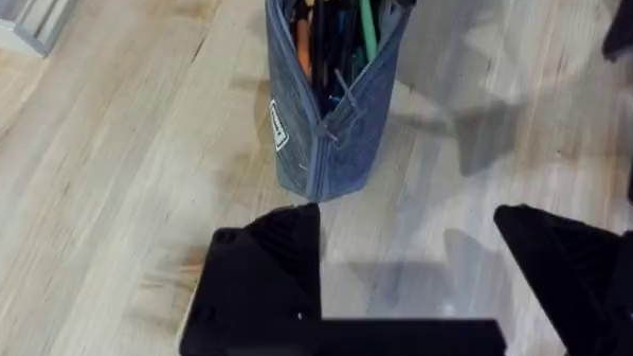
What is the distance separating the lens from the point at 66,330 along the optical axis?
0.310m

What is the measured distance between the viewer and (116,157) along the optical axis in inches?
13.88

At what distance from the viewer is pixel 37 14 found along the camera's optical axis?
38.5cm

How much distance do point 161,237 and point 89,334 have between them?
0.299 ft

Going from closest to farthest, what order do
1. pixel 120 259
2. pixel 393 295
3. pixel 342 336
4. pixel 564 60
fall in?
pixel 342 336, pixel 393 295, pixel 120 259, pixel 564 60

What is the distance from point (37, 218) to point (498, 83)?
1.409 ft

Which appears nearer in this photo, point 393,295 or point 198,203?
point 393,295

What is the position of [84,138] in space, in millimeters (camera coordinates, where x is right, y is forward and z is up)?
(-215, 360, 37)

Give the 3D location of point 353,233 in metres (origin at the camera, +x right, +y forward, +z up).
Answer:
(0.030, 0.320, -0.046)

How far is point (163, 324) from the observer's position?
30.7cm

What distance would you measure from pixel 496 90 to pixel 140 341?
372mm

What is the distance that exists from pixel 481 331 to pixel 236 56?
35.6 cm

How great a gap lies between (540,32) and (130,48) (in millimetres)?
400

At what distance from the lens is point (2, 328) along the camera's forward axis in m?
0.313

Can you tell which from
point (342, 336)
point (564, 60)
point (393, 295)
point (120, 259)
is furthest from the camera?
point (564, 60)

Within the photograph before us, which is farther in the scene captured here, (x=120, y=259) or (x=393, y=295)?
(x=120, y=259)

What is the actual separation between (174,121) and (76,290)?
6.50 inches

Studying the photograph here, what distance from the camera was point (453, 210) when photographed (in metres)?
0.321

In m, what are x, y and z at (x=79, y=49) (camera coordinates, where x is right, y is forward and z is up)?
(-0.237, 0.391, 0.129)

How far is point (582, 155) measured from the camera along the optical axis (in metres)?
0.330

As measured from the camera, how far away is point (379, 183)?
33.2 centimetres

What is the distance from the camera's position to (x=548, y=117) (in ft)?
1.121

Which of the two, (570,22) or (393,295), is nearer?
(393,295)
